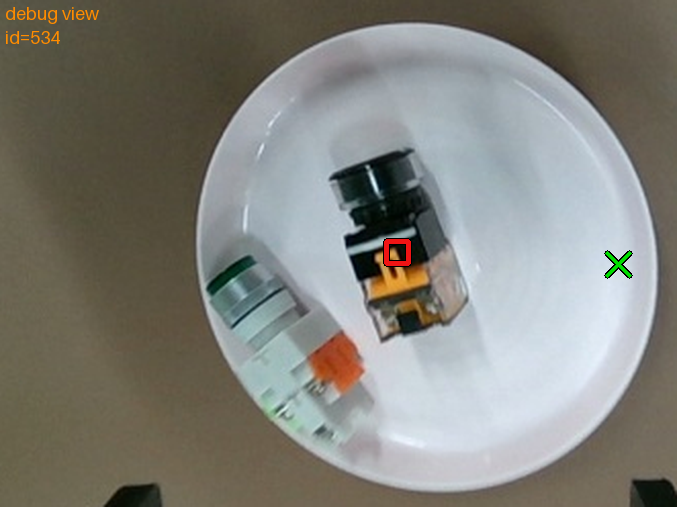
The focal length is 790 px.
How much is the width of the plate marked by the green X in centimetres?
18.3 centimeters.

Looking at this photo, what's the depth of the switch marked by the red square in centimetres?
28.6 centimeters.

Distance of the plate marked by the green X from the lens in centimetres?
29.5 centimeters.

